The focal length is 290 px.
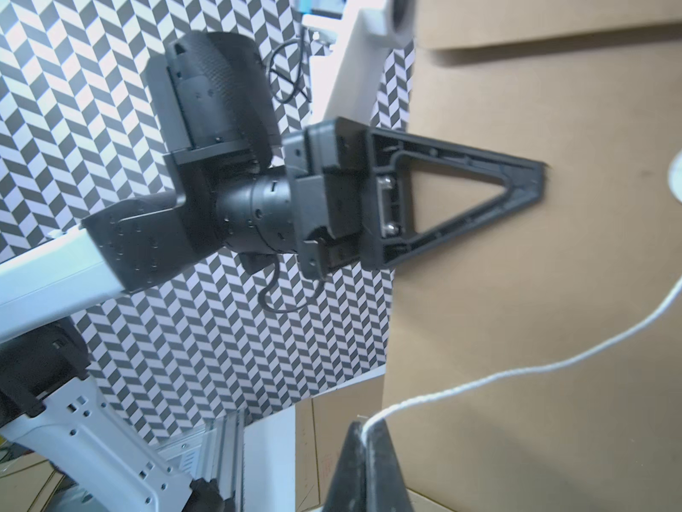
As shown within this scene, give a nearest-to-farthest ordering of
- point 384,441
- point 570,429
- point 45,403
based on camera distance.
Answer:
point 384,441, point 570,429, point 45,403

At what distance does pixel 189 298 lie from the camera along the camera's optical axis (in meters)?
0.568

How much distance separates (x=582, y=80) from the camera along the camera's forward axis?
4.16 inches

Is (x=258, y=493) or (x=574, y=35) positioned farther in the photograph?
(x=258, y=493)

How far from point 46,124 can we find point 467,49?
1.949 feet

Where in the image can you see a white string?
[538,368]

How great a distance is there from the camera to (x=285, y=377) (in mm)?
672

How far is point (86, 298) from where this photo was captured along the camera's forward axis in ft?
0.743

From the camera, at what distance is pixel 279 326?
637 millimetres

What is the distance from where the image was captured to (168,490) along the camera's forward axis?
345mm

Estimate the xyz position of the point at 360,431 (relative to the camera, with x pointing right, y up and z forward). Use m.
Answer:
(0.006, -0.049, 0.082)

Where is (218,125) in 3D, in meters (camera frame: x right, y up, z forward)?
(-0.075, 0.075, 0.182)

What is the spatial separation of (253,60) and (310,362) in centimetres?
60.6

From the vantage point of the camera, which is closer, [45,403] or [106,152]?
[45,403]

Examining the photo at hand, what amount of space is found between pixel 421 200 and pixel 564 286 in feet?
0.238

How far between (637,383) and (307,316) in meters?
0.574

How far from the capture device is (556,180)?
116mm

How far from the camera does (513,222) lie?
12.8 cm
